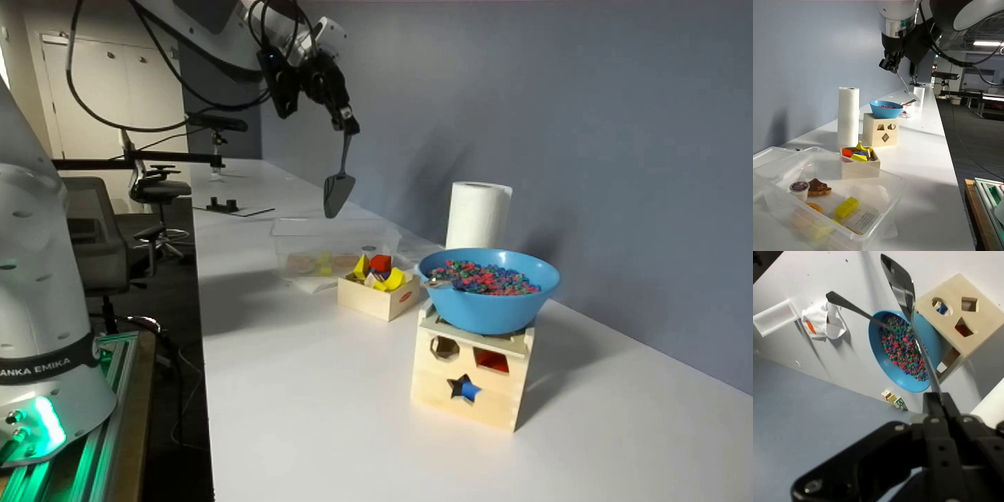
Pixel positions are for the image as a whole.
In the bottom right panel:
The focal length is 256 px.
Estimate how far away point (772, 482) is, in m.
1.111
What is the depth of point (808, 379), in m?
2.021
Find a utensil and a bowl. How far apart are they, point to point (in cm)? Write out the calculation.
Utensil: pixel (847, 306), depth ≈ 50.3 cm
Bowl: pixel (931, 331), depth ≈ 46.4 cm
Offset in the image plane ≈ 16.9 cm
Depth offset = 50.3 − 46.4 = 3.9 cm
Distance = √(offset in the image plane² + depth offset²) = √(16.9² + 3.9²) = 17.3 cm
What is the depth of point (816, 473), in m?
0.093
